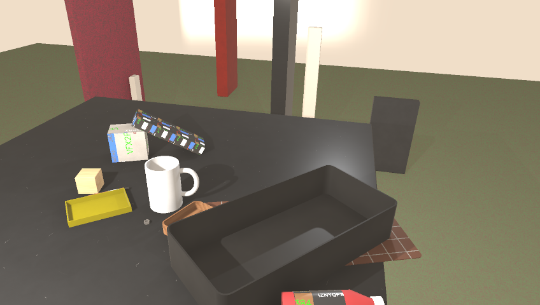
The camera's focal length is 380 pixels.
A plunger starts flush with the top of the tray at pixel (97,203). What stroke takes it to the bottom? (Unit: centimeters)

1

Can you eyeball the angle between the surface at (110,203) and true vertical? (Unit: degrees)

90

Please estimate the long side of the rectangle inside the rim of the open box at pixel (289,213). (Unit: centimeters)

36

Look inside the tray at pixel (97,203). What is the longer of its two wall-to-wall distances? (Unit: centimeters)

11

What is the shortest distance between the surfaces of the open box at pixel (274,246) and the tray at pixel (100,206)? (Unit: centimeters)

18

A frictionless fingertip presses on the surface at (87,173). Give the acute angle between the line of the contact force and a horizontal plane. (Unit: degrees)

90

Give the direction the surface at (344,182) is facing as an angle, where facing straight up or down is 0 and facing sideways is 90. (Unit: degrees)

90

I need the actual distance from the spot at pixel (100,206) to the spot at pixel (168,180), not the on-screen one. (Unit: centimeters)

16

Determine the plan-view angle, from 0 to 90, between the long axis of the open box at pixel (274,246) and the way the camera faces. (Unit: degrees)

52

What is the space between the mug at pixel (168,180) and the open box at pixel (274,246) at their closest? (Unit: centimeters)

12

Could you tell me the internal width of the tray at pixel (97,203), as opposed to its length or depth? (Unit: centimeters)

7

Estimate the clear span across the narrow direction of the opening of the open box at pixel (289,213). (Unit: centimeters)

17

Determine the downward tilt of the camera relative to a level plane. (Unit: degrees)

27

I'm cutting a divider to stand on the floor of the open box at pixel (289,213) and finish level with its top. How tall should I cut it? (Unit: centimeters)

7

